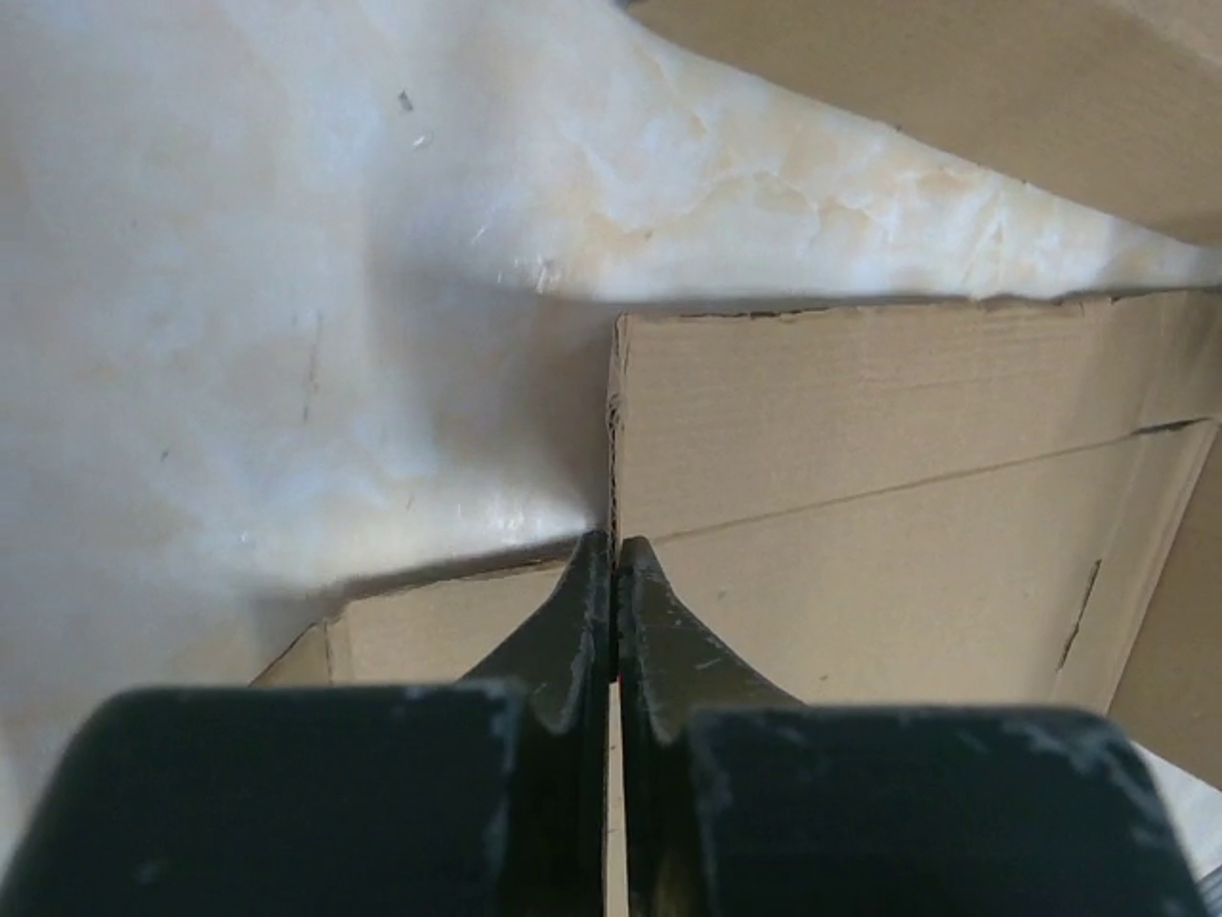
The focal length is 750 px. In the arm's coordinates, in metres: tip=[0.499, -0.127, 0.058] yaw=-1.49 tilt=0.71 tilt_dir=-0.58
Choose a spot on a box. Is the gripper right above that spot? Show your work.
Box: at (1089, 100)
Going straight down, the gripper lands at: (555, 495)
Offset right in the picture: about 0.110 m
Offset up in the picture: about 0.087 m
Picture right, in the arm's axes = (cos(yaw), sin(yaw)) = (cos(-1.49), sin(-1.49)) = (0.081, -0.997)
Picture up, in the arm's axes = (-sin(yaw), cos(yaw)) = (0.997, 0.081)
Move = offset right * picture right + offset up * picture up = 0.110 * (0.081, -0.997) + 0.087 * (0.997, 0.081) = (0.096, -0.103) m
Target = tip + move = (0.499, -0.127) + (0.096, -0.103) = (0.595, -0.230) m
Length of the move = sqrt(0.096^2 + (-0.103)^2) = 0.141 m
Lined up (within 0.02 m)? 0.141 >= 0.02, so no
